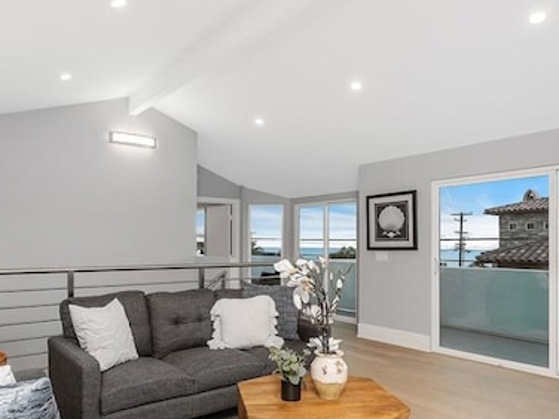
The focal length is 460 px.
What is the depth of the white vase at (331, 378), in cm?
219.3
